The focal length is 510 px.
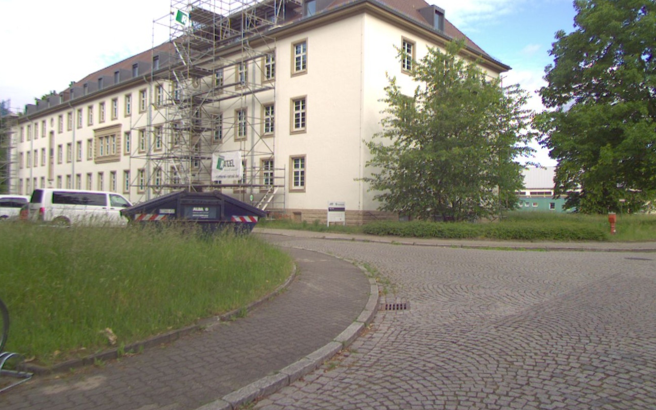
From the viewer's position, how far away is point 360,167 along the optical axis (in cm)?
2778

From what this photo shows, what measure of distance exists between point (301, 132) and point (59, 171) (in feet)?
135

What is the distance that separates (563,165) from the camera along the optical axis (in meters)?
62.6

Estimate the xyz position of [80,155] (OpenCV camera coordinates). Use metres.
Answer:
(-26.72, -5.12, 55.22)

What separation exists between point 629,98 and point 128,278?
38.5m

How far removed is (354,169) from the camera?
92.2 ft

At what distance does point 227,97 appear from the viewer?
3646cm

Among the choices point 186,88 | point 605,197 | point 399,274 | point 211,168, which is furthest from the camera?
point 605,197

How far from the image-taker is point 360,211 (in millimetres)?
27721

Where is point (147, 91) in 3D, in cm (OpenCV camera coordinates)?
(-1598, -968, 4495)

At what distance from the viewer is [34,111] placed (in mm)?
64079

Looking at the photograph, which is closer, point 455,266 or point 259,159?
point 455,266

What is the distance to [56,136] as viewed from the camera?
198 feet

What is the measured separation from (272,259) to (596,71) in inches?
1223

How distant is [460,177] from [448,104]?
3.22m

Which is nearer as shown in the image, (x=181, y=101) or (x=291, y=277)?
(x=291, y=277)

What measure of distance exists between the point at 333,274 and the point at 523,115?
16492mm

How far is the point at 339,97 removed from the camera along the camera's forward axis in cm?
2887

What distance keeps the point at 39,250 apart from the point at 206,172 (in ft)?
107

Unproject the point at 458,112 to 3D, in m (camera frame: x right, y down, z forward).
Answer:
(5.86, -4.02, 22.78)

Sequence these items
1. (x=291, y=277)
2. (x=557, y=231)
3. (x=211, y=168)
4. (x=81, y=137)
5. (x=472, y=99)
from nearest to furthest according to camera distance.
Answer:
(x=291, y=277), (x=557, y=231), (x=472, y=99), (x=211, y=168), (x=81, y=137)

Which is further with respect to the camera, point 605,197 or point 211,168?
point 605,197

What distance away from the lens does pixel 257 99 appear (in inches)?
1343
